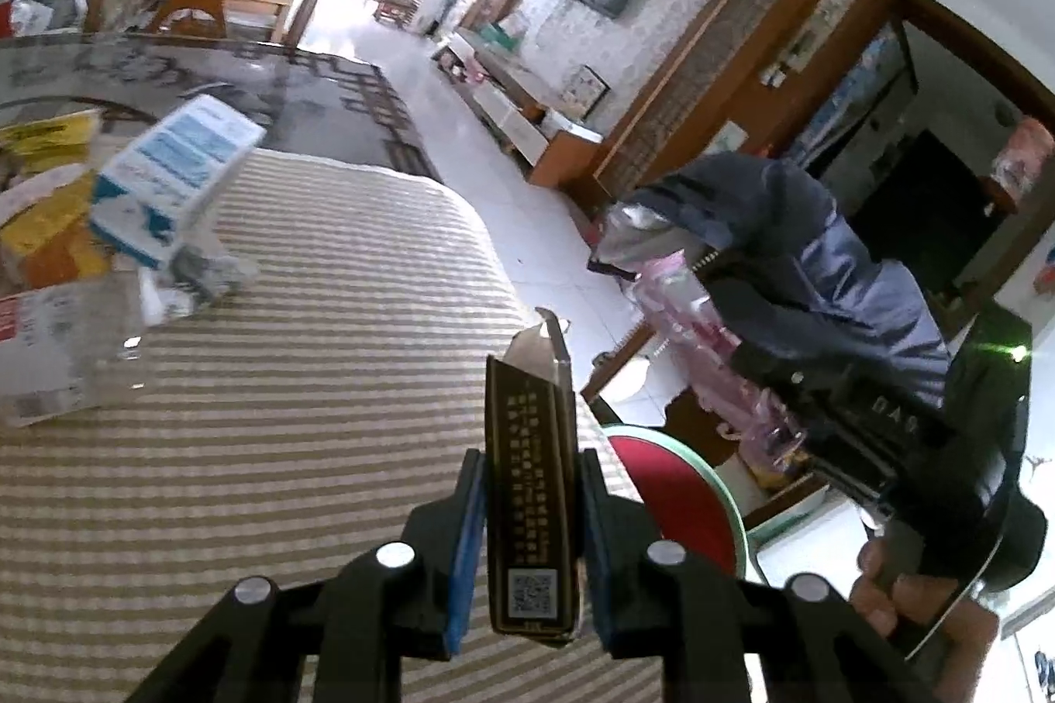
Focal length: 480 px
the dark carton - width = 2.2 centimeters
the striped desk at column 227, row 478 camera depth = 18.3 centimeters
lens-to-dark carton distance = 10.9 centimeters
